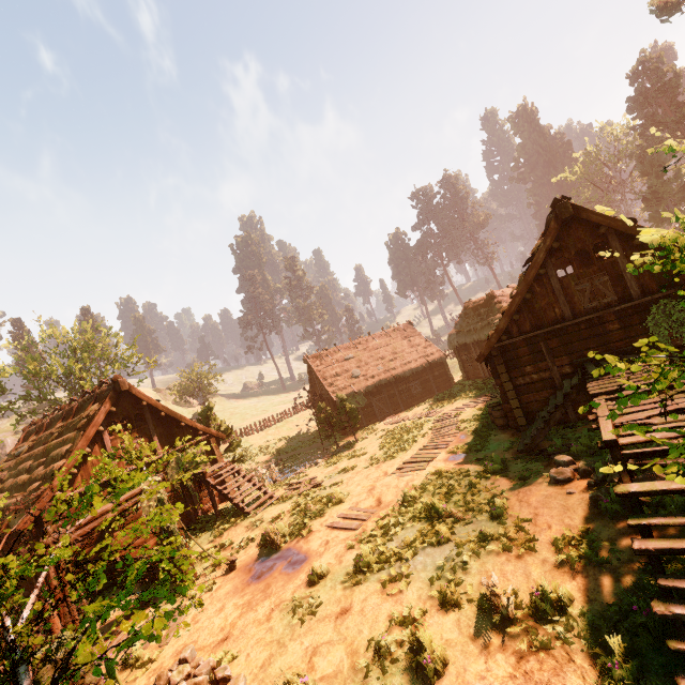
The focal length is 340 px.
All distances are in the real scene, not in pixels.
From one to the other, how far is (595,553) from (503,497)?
3036 mm

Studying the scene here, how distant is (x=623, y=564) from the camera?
5809 millimetres

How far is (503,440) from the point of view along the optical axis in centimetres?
1381

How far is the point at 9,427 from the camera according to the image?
2069 inches

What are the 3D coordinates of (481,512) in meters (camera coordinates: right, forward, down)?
(3.62, 8.95, 4.43)

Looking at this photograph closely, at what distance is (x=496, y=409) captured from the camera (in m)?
15.2

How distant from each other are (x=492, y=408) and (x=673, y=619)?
38.0ft

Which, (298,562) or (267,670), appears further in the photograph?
(298,562)

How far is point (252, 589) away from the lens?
9.52 meters

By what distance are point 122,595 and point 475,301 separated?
29120 millimetres

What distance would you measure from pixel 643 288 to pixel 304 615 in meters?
14.4

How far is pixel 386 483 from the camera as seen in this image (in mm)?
13227

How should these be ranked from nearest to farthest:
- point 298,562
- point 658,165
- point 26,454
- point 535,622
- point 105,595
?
point 535,622 → point 298,562 → point 105,595 → point 26,454 → point 658,165

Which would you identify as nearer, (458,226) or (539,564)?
(539,564)

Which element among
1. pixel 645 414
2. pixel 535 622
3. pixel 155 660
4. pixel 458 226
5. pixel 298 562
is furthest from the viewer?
pixel 458 226

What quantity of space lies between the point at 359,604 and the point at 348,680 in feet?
5.44

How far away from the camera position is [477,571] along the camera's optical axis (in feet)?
23.3

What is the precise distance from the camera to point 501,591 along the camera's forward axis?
6.40 metres

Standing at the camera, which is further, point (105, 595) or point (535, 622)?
point (105, 595)

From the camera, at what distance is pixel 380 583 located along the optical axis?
7.79 m

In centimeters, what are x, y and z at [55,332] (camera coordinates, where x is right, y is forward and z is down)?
(-2494, 2972, -88)

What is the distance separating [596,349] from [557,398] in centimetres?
269

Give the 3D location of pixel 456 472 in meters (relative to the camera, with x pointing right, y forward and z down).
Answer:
(3.88, 11.66, 4.43)
